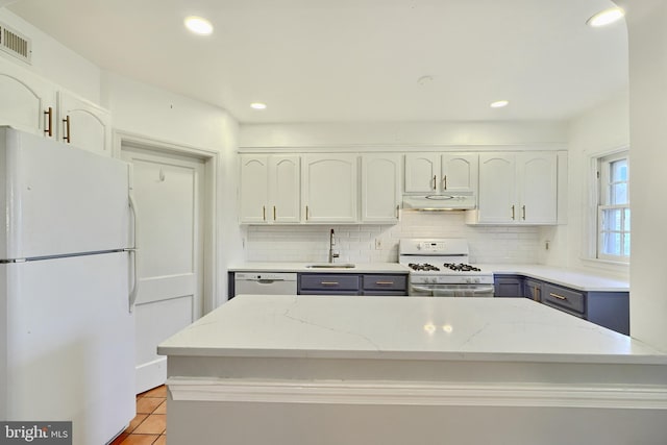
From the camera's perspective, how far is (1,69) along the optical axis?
1431 millimetres

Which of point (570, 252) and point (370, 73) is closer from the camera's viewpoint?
point (370, 73)

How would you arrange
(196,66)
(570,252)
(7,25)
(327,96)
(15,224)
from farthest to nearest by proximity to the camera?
(570,252) > (327,96) > (196,66) > (7,25) > (15,224)

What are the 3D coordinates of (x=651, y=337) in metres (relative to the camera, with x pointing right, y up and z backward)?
(1.01, -0.36, -0.95)

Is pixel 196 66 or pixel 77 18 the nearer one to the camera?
pixel 77 18

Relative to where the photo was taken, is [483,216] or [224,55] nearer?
[224,55]

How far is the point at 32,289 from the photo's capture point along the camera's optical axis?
1.27 m

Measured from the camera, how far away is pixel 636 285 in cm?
100

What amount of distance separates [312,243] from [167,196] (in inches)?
62.2

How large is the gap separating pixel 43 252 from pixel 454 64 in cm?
253

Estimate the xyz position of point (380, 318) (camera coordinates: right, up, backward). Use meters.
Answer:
(0.19, -0.38, -1.19)

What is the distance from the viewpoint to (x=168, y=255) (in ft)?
8.40

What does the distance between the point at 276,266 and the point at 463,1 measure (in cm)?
257

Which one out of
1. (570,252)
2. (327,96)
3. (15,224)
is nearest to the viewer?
(15,224)

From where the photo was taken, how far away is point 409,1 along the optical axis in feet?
4.87

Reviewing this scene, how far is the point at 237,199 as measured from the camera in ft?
10.6

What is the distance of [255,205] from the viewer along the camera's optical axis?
3.26m

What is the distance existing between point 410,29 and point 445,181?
1.80m

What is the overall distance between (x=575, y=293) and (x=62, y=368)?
127 inches

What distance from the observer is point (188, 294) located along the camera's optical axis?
2682 mm

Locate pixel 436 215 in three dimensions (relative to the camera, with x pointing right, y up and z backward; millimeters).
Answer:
(1184, 84, -3475)

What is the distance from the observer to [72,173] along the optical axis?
1.46 metres

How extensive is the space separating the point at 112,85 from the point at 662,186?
301 cm
